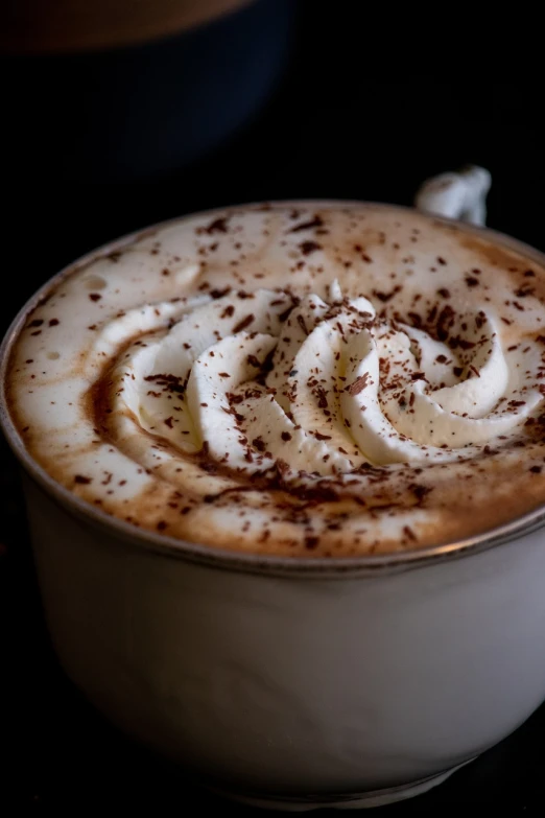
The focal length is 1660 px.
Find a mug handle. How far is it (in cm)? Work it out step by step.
Pixel: (456, 194)
Opposite edges: (415, 200), (488, 191)
Apparent span = sqrt((488 - 415)^2 + (200 - 191)^2) = 74 px
Actual span ≈ 1.3 cm
Depth = focal length * actual span / apparent span = 1660 * 1.3 / 74 = 29.2 cm
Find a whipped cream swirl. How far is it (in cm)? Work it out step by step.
Pixel: (320, 384)
Opposite edges: (113, 378), (539, 391)
Apparent span = sqrt((539 - 113)^2 + (391 - 378)^2) = 426 px
Actual span ≈ 6.2 cm
Depth = focal length * actual span / apparent span = 1660 * 6.2 / 426 = 24.2 cm
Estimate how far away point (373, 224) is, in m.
0.274
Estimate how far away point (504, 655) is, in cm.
22.3
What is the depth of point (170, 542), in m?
0.208
